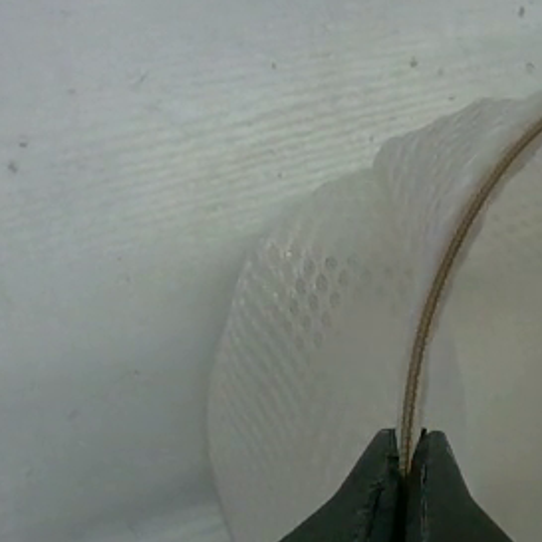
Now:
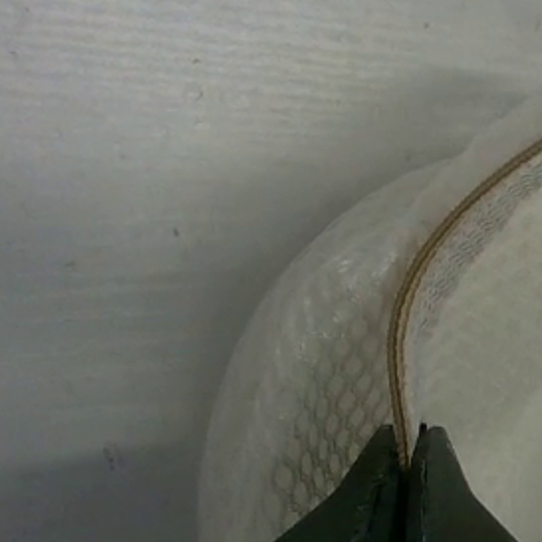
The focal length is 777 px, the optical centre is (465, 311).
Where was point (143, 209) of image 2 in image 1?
[115, 360]
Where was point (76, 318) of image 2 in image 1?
[90, 441]
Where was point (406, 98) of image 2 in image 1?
[282, 228]
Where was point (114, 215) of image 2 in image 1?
[97, 369]
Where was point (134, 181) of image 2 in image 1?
[104, 344]
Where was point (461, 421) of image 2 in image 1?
hidden
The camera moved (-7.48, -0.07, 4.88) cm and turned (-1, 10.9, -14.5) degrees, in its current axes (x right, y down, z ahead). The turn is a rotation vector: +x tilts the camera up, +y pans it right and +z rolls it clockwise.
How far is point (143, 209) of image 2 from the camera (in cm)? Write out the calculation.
Same point in image 1: (115, 360)
Lens distortion: small
Corrected for the turn = (115, 360) rotated by (1, -10.9, 14.5) degrees = (-80, 232)
Shift in x = -80 − 143 = -223 px
Pixels from centre = -80 − 465 = -545 px
Depth = (focal length × move right − pixels from centre × move ahead) / shift = (777 × (-7.48) − (-545) × 4.88) / (-223) = (-5811.96 − (-2659.6)) / (-223) = -3152.36 / (-223) = 14.1 cm
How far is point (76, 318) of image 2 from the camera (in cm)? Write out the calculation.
Same point in image 1: (90, 441)
Lens distortion: small
Corrected for the turn = (90, 441) rotated by (1, -10.9, 14.5) degrees = (-134, 312)
Shift in x = -134 − 76 = -210 px
Pixels from centre = -134 − 465 = -599 px
Depth = (focal length × move right − pixels from centre × move ahead) / shift = (777 × (-7.48) − (-599) × 4.88) / (-210) = (-5811.96 − (-2923.12)) / (-210) = -2888.84 / (-210) = 13.8 cm
